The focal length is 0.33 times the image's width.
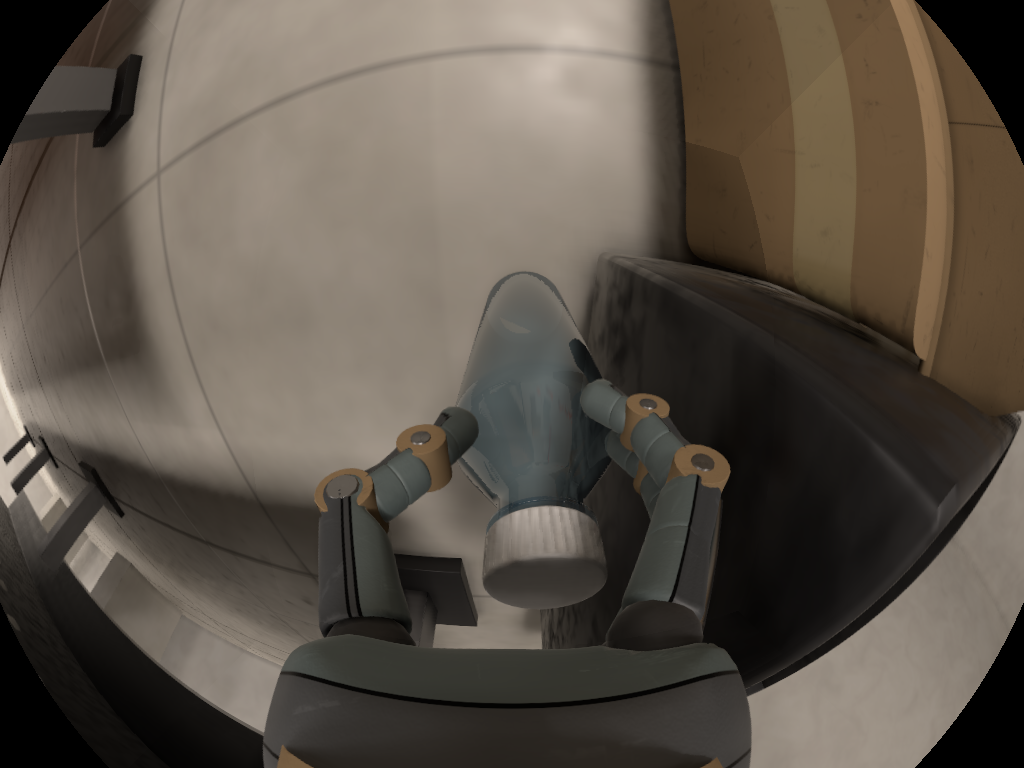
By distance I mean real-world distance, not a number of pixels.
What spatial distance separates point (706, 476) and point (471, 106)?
31.1 cm

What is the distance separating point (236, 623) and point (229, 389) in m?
1.793

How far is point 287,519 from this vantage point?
0.472 m

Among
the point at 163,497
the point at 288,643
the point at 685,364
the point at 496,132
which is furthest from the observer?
the point at 288,643

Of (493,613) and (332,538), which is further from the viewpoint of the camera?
(493,613)

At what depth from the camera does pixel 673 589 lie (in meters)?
0.042

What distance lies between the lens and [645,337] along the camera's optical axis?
0.179 meters

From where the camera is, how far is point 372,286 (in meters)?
0.295

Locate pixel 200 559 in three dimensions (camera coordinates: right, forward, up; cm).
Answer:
(-102.3, 64.9, -57.6)

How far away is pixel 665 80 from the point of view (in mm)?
196

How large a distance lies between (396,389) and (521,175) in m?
0.247

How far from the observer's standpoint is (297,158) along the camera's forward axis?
0.228 meters

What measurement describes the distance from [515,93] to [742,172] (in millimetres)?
194

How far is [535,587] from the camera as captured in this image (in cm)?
7.8

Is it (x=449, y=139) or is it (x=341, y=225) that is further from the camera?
(x=341, y=225)

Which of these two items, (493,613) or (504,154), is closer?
(504,154)

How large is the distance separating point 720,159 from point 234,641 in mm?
3478

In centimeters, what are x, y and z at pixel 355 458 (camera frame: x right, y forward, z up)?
(-20.3, 39.5, -9.6)

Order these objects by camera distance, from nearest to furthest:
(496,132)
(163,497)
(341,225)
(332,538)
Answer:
(332,538)
(496,132)
(341,225)
(163,497)

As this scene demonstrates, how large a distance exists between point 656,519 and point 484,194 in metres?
0.280

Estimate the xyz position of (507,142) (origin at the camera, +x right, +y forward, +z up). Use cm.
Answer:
(-0.4, 23.5, 20.6)

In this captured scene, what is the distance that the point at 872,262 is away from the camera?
76mm

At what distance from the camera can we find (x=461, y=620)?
0.567m
